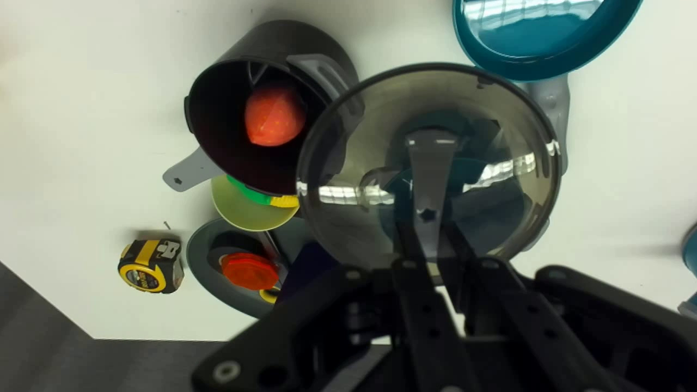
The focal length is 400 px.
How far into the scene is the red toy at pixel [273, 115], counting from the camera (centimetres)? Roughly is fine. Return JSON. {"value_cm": 30}
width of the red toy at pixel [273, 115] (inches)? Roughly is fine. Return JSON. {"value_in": 2}
